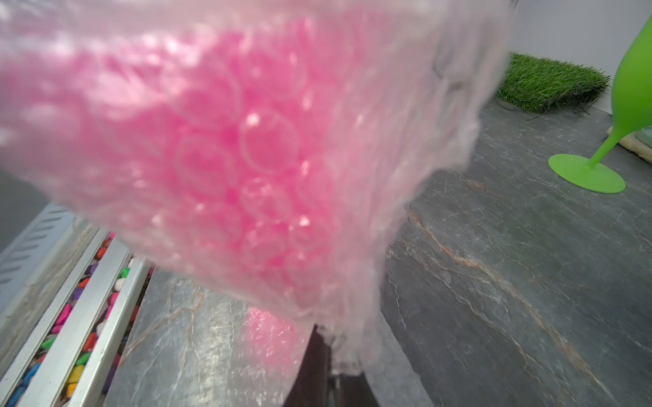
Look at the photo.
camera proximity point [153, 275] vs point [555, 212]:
point [153, 275]
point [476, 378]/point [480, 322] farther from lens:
point [480, 322]
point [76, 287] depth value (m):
0.188
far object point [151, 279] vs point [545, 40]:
point [545, 40]
